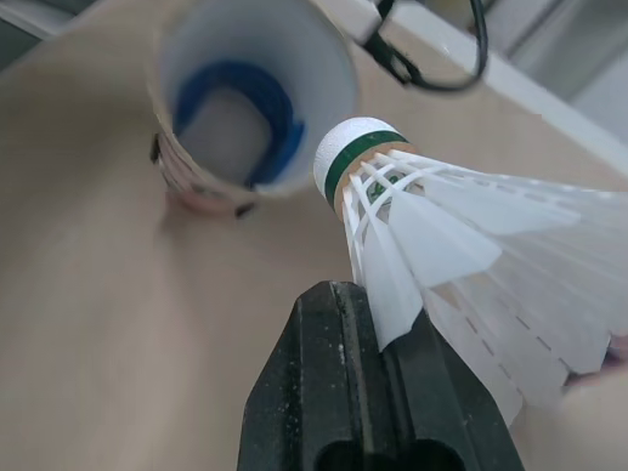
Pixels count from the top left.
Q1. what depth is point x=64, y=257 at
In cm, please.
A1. Relative to the camera, point x=64, y=257 sits at a depth of 22.4 cm.

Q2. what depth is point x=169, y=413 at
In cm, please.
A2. Relative to the camera, point x=169, y=413 sits at a depth of 20.5 cm.

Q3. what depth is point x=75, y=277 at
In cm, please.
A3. Relative to the camera, point x=75, y=277 sits at a depth of 22.1 cm.

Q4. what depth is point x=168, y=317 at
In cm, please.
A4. Relative to the camera, point x=168, y=317 sits at a depth of 23.1 cm.

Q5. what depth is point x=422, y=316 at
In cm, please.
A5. Relative to the camera, point x=422, y=316 sits at a depth of 7.3 cm.

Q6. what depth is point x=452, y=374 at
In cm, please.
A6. Relative to the camera, point x=452, y=374 sits at a depth of 6.5 cm.

